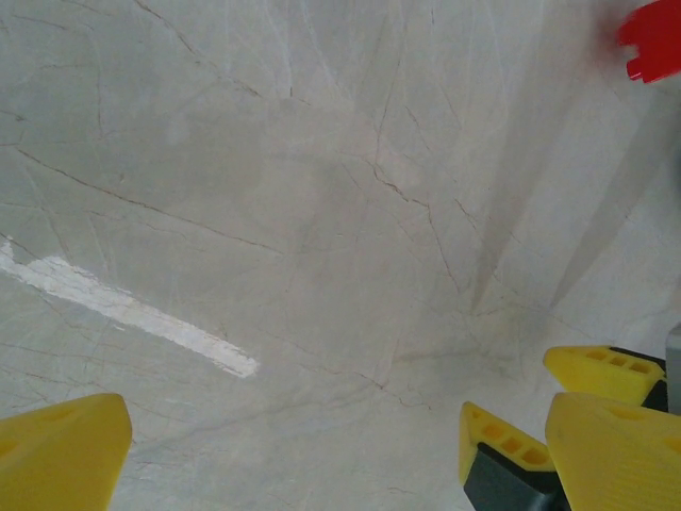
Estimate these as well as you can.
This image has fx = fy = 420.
Report the horizontal and vertical correction that brings the gripper in line with the single red lego at (651, 43). Reply in plain English.
Answer:
Depth aside, aligning with the single red lego at (651, 43) needs a move of 14.4cm right and 7.7cm up.
Quick check: fingertips to the single red lego at (651, 43), along the approach axis, how far? Reply in plain English.
Answer:
Looking down the gripper's axis, the fingertips are behind the single red lego at (651, 43) by 14.4cm.
How much further along its pointing direction must the tool tip go to reach the level of the white scuff at (128, 309)? Reply in plain English.
Answer:
Along where the gripper points, the separation between its tips and the white scuff at (128, 309) is 5.6cm.
Is the white scuff at (128, 309) further left than the gripper is? Yes or no?
Answer:
Yes.
